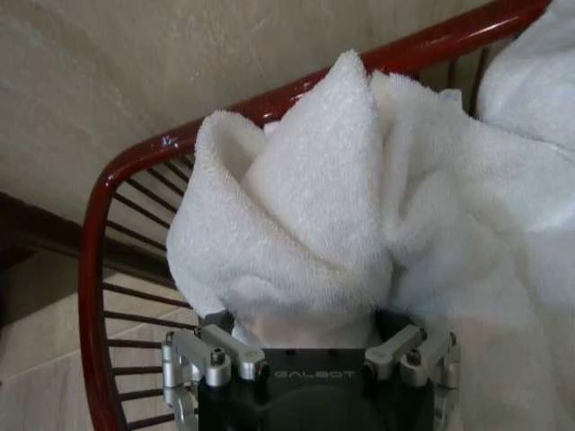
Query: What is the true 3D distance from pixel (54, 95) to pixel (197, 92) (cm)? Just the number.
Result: 10.7
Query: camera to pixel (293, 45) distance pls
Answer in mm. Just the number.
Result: 217
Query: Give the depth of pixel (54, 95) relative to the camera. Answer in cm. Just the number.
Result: 22.2
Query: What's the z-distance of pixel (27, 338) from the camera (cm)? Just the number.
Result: 79.7
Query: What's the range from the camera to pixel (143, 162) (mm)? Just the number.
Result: 242
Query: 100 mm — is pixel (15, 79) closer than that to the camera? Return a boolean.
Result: False
